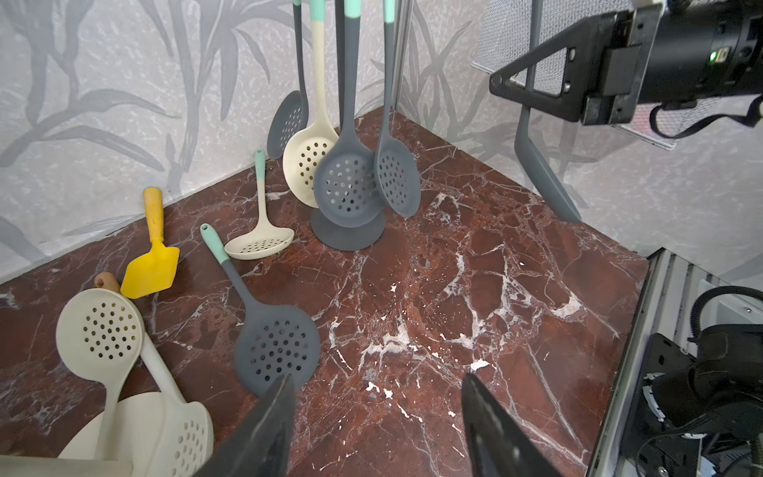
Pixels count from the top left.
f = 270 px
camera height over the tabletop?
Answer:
~38.2 centimeters.
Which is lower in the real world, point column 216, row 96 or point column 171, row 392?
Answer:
Point column 171, row 392.
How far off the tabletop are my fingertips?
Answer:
~27.6 centimeters.
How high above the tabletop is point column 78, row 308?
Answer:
~4.7 centimeters.
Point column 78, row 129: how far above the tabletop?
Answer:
~13.7 centimeters.
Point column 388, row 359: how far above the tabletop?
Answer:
~0.0 centimeters.
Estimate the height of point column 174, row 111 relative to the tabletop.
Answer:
~12.4 centimeters.
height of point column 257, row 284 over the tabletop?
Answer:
~0.0 centimeters.
